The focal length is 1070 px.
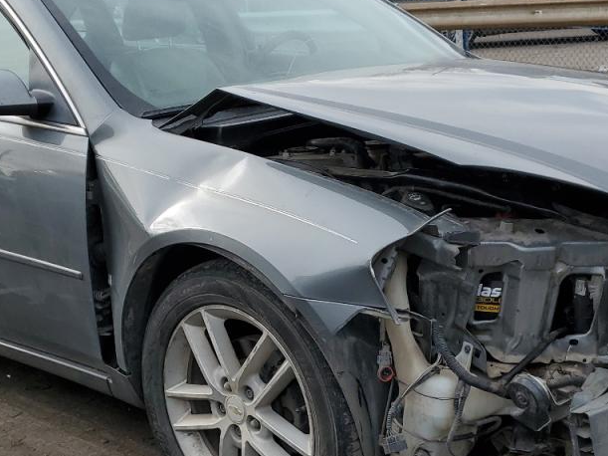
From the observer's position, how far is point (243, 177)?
300 cm

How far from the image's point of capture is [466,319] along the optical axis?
2732 millimetres

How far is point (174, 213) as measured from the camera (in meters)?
3.06

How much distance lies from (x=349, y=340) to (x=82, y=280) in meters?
1.03

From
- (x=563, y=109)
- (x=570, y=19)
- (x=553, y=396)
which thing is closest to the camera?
(x=553, y=396)

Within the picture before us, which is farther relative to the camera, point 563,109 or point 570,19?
point 570,19

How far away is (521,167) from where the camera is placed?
8.81ft

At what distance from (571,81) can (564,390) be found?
134cm

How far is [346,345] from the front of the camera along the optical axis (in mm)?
2727

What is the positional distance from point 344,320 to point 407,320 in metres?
0.17

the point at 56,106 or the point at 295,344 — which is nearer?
the point at 295,344

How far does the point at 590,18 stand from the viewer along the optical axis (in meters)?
11.2

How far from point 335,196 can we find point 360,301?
0.34 m

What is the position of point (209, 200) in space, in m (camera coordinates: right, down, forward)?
(-0.27, -0.08, 3.01)

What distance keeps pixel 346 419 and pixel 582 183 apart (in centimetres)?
83

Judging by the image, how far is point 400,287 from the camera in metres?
2.74

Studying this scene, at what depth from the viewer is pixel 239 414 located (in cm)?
306

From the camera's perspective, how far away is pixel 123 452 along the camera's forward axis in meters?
3.80

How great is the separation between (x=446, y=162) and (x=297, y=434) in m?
0.86

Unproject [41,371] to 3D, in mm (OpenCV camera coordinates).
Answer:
(-1145, 627, 4640)

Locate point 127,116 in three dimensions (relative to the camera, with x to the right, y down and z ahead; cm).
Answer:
(-55, -35, 335)

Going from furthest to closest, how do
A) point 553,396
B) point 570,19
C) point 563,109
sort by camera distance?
point 570,19 → point 563,109 → point 553,396

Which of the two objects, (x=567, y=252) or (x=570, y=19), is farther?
(x=570, y=19)
